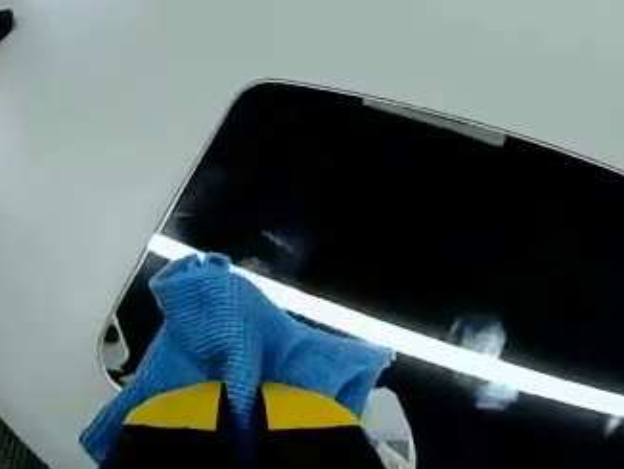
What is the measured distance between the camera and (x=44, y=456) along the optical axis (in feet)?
0.420

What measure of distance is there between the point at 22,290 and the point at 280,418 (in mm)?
160

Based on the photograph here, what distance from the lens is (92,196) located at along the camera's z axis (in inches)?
7.24

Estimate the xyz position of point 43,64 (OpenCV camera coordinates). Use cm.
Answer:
(-21.4, -14.1, 25.4)

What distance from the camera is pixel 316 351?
0.368 ft

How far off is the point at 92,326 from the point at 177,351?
2.55 inches

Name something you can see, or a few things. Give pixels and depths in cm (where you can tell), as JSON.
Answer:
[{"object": "dark rectangular mirror", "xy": [427, 257]}, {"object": "blue cleaning cloth", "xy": [226, 337], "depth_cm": 10.7}]

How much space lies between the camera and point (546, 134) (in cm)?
17.1

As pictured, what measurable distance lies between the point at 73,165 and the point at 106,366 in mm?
120

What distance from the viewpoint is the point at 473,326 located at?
136 millimetres

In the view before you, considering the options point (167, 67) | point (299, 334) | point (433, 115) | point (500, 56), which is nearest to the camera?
point (299, 334)

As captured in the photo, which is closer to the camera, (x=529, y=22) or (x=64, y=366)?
(x=64, y=366)

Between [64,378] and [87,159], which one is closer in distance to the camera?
[64,378]

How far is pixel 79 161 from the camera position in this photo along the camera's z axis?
19.7 centimetres

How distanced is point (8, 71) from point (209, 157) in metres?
0.257

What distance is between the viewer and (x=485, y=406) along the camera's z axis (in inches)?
4.84

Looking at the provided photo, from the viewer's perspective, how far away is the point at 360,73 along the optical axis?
0.200 m

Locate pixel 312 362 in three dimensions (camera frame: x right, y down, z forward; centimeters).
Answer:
(0.1, 3.6, 11.0)
